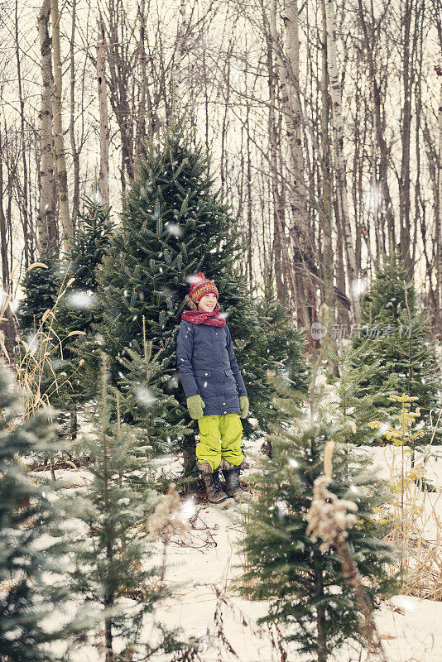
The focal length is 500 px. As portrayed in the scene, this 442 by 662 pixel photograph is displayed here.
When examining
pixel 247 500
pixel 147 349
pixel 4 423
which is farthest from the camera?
pixel 147 349

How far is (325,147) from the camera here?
715 cm

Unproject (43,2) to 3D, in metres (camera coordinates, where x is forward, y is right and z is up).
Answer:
(10.01, -3.58, 6.63)

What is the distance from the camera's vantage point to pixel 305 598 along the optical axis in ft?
6.53

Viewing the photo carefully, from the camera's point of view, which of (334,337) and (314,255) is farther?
(334,337)

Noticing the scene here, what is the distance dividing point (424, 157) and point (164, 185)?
21.6 m

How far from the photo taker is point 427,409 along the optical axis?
5.08 meters

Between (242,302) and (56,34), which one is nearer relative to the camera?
(242,302)

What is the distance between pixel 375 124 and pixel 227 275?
1033cm

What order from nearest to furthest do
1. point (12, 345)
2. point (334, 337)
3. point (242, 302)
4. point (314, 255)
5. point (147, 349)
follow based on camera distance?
point (147, 349), point (242, 302), point (12, 345), point (314, 255), point (334, 337)

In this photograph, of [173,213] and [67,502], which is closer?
[67,502]

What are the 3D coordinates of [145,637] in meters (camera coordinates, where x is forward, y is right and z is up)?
(2.38, -0.36, -1.47)

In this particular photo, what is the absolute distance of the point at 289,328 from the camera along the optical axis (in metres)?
5.74

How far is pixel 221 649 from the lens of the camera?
7.24ft

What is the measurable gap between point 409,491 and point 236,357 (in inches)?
89.2

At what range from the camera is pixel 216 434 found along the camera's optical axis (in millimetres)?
4555

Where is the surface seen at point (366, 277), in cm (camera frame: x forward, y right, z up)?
(1195, 350, 128)

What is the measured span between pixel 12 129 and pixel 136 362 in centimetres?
1892

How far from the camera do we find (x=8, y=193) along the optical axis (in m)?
18.1

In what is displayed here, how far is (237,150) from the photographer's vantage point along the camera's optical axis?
73.8ft

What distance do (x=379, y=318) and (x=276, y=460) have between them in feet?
19.7

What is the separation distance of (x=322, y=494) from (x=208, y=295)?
305cm

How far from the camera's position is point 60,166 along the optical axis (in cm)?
994
